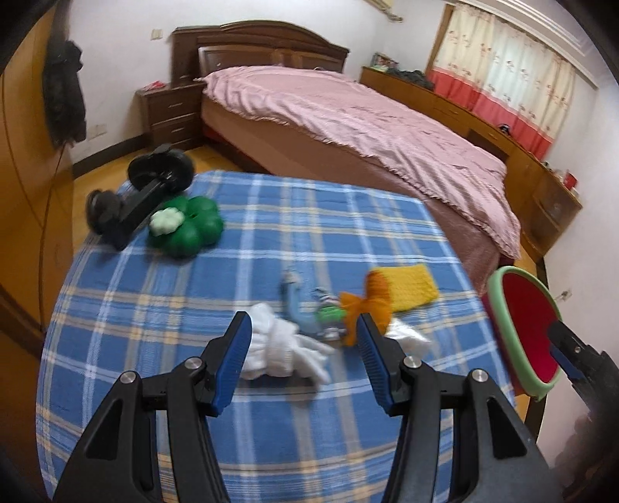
(1) distance from camera to the surface at (419, 132)?
(a) 113.8 centimetres (b) 53.4 centimetres
Solution: (a) 113.8 centimetres
(2) How much is the distance from the surface at (368, 247) to the surface at (291, 132)?
(a) 83.5 centimetres (b) 119.6 centimetres
Solution: (a) 83.5 centimetres
(3) Depth check: which is nearer the camera, the surface at (291, 132) or the surface at (329, 62)?
(a) the surface at (291, 132) (b) the surface at (329, 62)
Solution: (a) the surface at (291, 132)
(4) Compare the depth of the surface at (457, 295) and the surface at (397, 337); which is closer to the camera?
(a) the surface at (457, 295) (b) the surface at (397, 337)
Solution: (b) the surface at (397, 337)
